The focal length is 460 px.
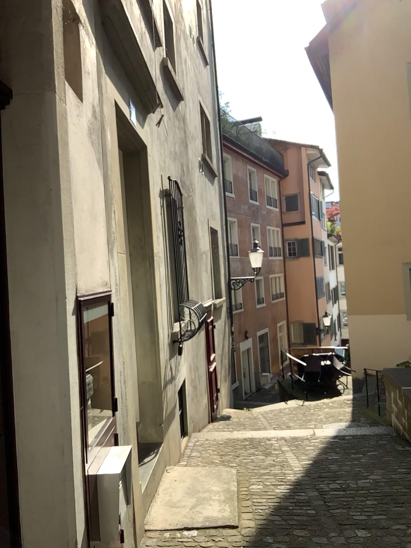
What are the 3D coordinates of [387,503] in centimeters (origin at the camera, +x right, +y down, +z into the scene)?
(136, 173, 344)

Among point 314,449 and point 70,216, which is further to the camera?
point 314,449

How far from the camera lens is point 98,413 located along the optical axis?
2541 mm

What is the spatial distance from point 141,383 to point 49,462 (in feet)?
7.94

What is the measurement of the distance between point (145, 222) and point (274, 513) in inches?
107

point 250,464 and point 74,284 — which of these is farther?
point 250,464

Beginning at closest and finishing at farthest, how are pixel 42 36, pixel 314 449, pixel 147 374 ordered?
pixel 42 36, pixel 147 374, pixel 314 449

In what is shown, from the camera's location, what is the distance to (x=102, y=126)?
254 cm

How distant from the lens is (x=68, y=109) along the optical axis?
80.6 inches

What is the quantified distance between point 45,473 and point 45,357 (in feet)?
1.46

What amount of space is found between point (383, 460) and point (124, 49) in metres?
4.23

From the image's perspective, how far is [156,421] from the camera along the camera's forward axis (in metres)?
4.25

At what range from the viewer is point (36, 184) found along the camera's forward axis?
1.77m

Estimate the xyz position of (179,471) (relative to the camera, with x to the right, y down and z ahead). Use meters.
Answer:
(-0.24, 1.77, 4.08)

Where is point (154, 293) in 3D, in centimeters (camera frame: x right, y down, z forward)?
(-49, 20, 434)

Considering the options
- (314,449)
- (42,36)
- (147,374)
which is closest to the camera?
(42,36)

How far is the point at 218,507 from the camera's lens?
3.35 meters

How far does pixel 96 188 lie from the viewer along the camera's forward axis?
234cm

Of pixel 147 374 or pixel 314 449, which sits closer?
pixel 147 374

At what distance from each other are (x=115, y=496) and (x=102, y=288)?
993 millimetres

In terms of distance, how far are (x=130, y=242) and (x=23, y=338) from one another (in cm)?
262

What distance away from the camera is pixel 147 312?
430 centimetres

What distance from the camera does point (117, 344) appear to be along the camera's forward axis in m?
2.74
